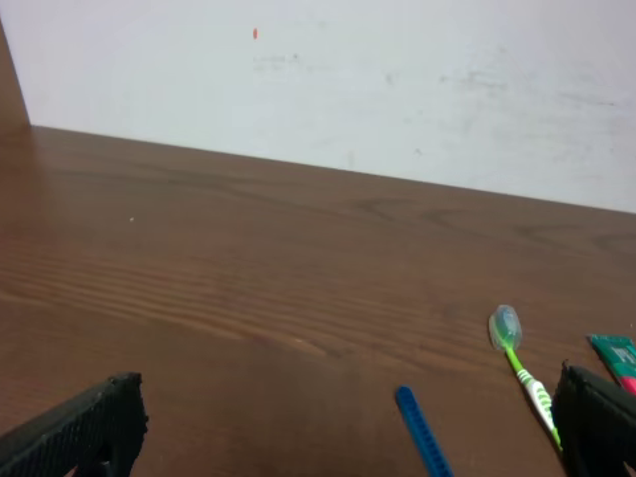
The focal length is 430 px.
Reading the image from left to right, which do you come to first, the toothbrush near (504, 323) or the toothpaste near (616, 350)?
The toothbrush.
Would you be wrong to say the toothpaste near (616, 350) is in neither the centre nor the left of the picture?
No.
Which way should the camera pan to bring the toothbrush near (504, 323) to the middle of the frame: right or left?
Right.
